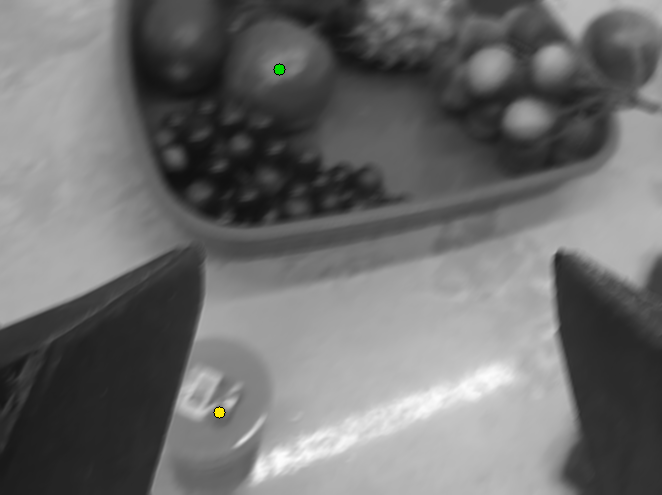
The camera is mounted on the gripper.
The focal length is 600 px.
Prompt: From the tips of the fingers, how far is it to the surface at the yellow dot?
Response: about 136 mm

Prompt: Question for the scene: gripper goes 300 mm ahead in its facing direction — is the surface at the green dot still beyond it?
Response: no

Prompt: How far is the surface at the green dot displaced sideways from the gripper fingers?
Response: left 77 mm

